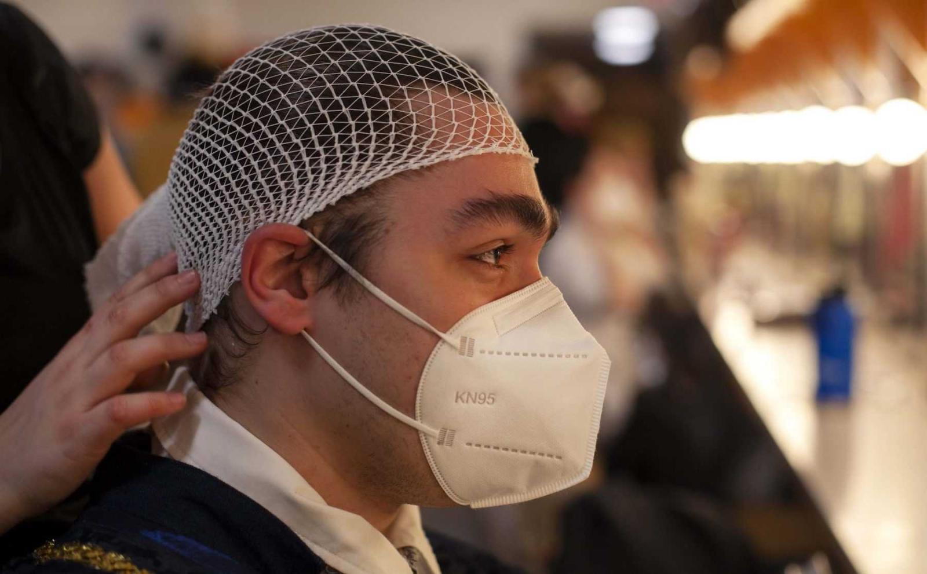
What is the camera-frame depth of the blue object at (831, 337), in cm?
174.5
